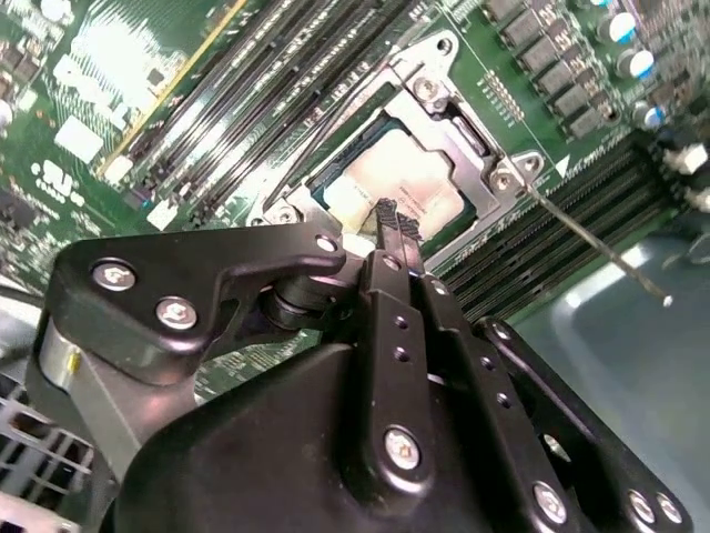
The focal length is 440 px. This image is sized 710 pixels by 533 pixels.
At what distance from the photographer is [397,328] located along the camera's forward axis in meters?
0.09

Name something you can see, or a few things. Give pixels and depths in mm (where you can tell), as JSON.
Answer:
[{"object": "thin lever rod", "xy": [594, 245]}, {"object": "cpu", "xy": [405, 183], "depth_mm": 162}]

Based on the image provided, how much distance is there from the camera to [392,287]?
0.355ft

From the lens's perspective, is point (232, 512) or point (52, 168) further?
point (52, 168)

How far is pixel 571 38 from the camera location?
14.6cm

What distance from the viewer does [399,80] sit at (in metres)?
0.15

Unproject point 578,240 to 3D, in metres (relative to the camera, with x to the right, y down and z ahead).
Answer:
(0.094, -0.010, 0.183)

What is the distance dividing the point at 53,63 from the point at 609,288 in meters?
0.23

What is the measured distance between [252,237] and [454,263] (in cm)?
11.0

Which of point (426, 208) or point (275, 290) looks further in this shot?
point (426, 208)

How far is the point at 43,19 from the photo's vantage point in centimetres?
13.8

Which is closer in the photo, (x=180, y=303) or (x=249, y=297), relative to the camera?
(x=180, y=303)

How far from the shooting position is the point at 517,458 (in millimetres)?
70

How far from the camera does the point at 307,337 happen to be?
210 mm

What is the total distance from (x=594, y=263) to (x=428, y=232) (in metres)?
0.08

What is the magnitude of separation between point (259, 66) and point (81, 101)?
64 mm

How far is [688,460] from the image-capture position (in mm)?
132

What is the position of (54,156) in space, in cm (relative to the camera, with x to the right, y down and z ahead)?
(-11.0, -4.0, 16.0)
